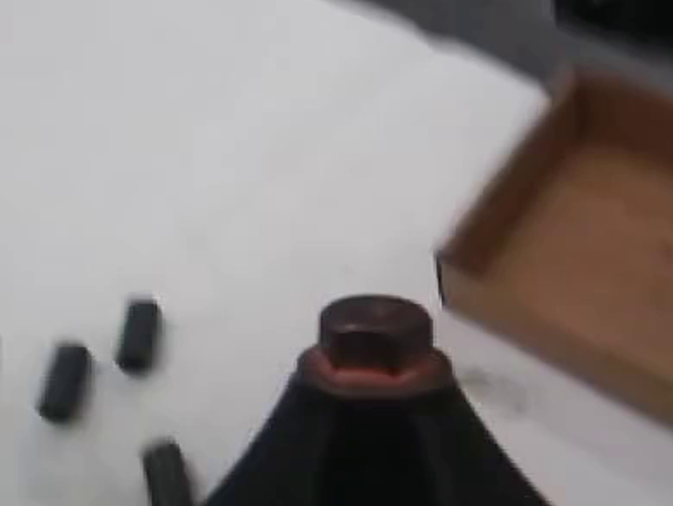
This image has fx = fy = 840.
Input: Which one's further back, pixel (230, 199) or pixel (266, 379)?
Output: Pixel (230, 199).
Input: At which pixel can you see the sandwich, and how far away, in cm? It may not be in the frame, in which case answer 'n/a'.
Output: n/a
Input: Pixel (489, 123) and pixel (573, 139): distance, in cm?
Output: 5.8 centimetres.
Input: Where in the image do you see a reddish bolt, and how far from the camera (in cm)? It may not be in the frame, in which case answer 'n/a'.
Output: (373, 335), 10.9 centimetres
